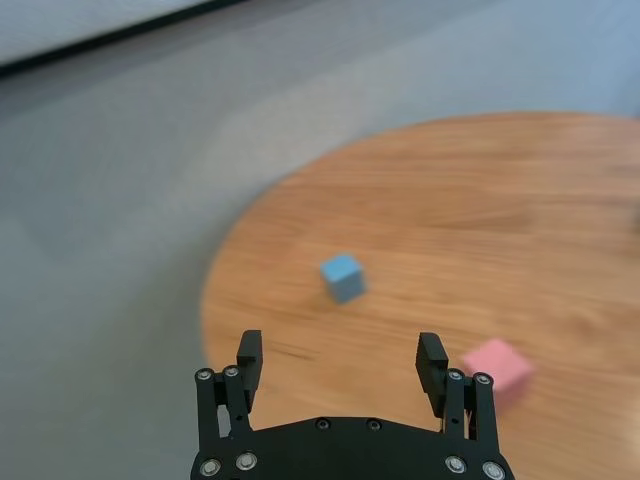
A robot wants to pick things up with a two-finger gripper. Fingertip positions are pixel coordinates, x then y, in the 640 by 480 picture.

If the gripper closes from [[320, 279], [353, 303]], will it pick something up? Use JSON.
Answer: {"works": true}

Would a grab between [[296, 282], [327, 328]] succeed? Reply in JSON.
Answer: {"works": false, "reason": "misses"}

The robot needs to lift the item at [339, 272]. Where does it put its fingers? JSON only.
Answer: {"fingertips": [[319, 298], [368, 273]]}

